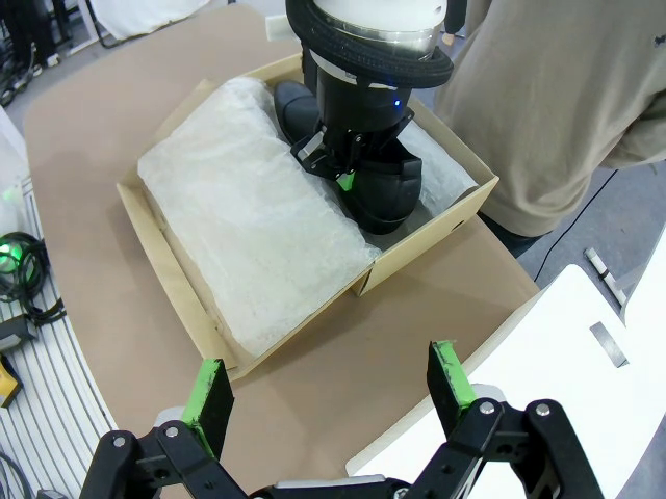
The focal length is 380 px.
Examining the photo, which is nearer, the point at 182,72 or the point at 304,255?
the point at 304,255

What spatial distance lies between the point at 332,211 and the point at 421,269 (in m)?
0.177

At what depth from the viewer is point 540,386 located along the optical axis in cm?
34.3

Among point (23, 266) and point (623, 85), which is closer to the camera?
point (623, 85)

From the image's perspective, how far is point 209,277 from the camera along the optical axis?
456mm

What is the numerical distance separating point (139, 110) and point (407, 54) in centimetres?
58.8

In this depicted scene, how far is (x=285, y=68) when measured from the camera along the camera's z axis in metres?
0.506

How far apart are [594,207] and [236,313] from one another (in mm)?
1872

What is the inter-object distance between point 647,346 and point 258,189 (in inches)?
26.76

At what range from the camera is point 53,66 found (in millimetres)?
1907

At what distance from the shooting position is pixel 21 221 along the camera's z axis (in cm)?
61.5

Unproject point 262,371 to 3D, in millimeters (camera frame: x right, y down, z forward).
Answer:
(-86, 138, 437)

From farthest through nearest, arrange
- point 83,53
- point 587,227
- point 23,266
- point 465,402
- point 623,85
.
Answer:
point 83,53, point 587,227, point 23,266, point 623,85, point 465,402

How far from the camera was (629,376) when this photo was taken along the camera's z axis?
352mm

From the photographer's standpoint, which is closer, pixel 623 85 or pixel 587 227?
pixel 623 85

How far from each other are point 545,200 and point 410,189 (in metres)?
0.365

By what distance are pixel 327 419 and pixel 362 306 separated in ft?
0.493

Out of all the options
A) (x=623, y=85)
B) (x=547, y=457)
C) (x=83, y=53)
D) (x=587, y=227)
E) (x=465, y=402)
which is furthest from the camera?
(x=83, y=53)

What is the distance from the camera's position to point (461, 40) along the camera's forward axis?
2.305m

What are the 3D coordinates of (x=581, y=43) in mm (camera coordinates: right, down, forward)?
(331, -287, 366)

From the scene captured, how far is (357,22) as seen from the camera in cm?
18.4

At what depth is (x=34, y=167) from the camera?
0.536 metres

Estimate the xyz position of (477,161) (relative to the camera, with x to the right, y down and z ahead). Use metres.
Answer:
(0.193, -0.129, 0.472)
